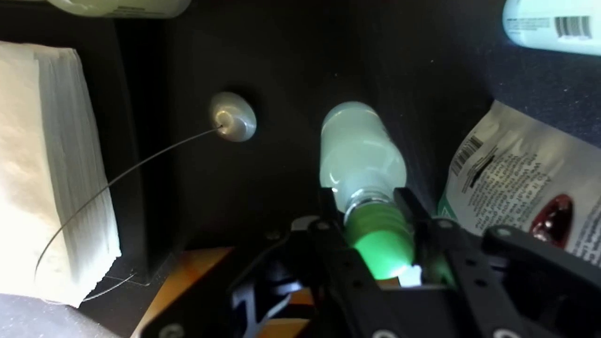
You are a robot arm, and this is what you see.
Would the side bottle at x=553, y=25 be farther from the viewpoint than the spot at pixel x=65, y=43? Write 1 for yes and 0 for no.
0

